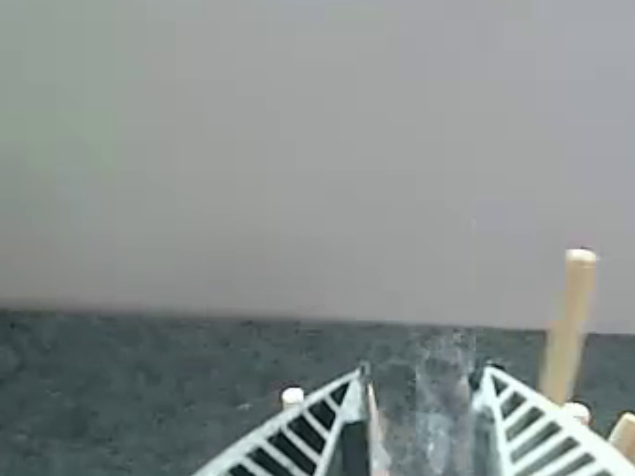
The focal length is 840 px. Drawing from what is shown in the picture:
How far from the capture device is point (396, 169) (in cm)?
38.6

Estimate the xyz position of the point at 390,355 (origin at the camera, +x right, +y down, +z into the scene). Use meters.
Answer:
(0.037, 0.060, 0.429)

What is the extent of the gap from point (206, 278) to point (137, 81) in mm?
108

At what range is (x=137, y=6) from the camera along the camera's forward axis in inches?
13.01

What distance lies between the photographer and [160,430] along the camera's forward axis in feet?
1.230

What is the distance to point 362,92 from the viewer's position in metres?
0.359

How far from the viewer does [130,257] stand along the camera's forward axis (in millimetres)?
408

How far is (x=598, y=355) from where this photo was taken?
1.489ft

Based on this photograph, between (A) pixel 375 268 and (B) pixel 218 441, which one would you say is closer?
(B) pixel 218 441

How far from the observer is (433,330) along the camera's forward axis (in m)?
0.447

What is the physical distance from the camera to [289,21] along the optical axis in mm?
337

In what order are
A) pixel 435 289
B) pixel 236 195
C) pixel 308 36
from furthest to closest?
pixel 435 289, pixel 236 195, pixel 308 36

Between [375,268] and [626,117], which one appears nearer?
[626,117]

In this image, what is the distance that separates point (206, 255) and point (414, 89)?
12.8 cm

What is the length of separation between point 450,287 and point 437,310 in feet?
0.056

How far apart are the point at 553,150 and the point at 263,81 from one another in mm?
136

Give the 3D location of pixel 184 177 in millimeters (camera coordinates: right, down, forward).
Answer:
(-58, -27, 381)

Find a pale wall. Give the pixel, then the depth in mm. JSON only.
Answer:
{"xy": [381, 57], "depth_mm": 349}

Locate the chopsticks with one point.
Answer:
(570, 323)
